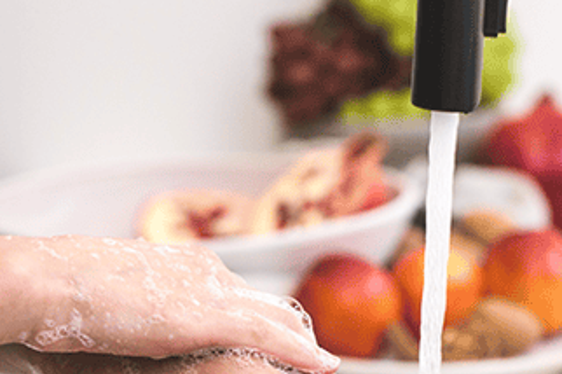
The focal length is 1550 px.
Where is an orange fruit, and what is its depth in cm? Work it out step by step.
Position in the image: (349, 304)
Endpoints: (316, 263), (381, 346)
Size in pixels = sqrt((381 - 316)**2 + (346 - 263)**2) = 105 px
True size ~ 6.6 cm
Distance = focal length * true size / size in pixels = 1550 * 6.6 / 105 = 97.4 cm
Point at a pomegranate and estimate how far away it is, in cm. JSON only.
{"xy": [561, 163], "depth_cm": 125.8}
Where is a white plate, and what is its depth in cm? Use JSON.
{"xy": [482, 373], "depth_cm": 93.8}
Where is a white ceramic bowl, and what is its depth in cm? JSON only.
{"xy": [143, 180], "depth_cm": 124.6}
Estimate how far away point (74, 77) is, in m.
1.359
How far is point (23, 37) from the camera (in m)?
1.333
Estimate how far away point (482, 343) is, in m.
0.961
